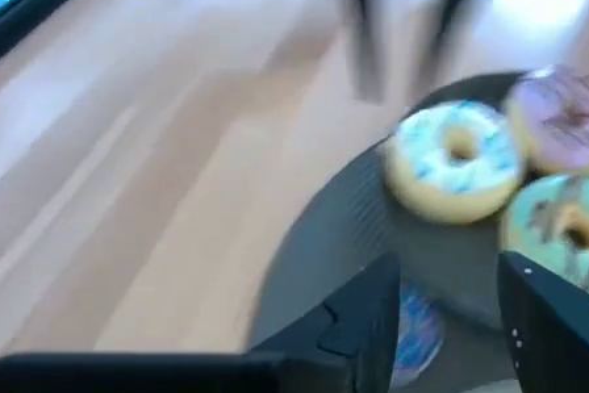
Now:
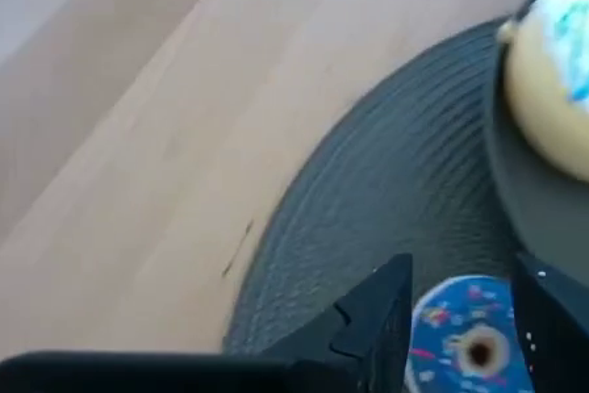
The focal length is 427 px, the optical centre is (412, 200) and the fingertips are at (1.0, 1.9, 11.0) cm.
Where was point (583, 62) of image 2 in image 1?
[424, 154]
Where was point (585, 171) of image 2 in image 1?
[441, 218]
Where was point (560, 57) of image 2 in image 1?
[411, 154]
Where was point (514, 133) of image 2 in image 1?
[396, 204]
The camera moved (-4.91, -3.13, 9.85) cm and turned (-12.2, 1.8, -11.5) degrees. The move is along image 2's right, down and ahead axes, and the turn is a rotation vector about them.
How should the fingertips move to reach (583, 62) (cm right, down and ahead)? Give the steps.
Match in image 1: (424, 154)
Lens distortion: small
Corrected for the turn = (424, 154) rotated by (12.2, -1.8, 11.5) degrees = (430, 61)
Shift in x = 430 − 583 = -153 px
Pixels from centre = 430 − 412 = 18 px
Depth = (focal length × move right − pixels from centre × move ahead) / shift = (427 × (-4.91) − 18 × 9.85) / (-153) = (-2096.57 − 177.3) / (-153) = -2273.87 / (-153) = 14.9 cm
Right of the camera = (x − centre x) × depth / focal length = (583 − 412) × 14.9 / 427 = 6.0 cm
Down from the camera = (y − centre y) × depth / focal length = (62 − 200) × 14.9 / 427 = -4.8 cm
Offset = (right, down, depth) − fingertips = (6.0, -4.8, 14.9) − (1.0, 1.9, 11.0) = (5.0, -6.7, 3.9) cm
If I closed now, would that point be between the fingertips? no
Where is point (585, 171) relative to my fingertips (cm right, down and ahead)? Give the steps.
Match in image 1: (441, 218)
Lens distortion: small
Corrected for the turn = (441, 218) rotated by (12.2, -1.8, 11.5) degrees = (433, 131)
Shift in x = 433 − 585 = -152 px
Pixels from centre = 433 − 412 = 21 px
Depth = (focal length × move right − pixels from centre × move ahead) / shift = (427 × (-4.91) − 21 × 9.85) / (-152) = (-2096.57 − 206.85) / (-152) = -2303.42 / (-152) = 15.2 cm
Right of the camera = (x − centre x) × depth / focal length = (585 − 412) × 15.2 / 427 = 6.2 cm
Down from the camera = (y − centre y) × depth / focal length = (171 − 200) × 15.2 / 427 = -1.0 cm
Offset = (right, down, depth) − fingertips = (6.2, -1.0, 15.2) − (1.0, 1.9, 11.0) = (5.2, -2.9, 4.2) cm
If I closed now, would that point be between the fingertips? no
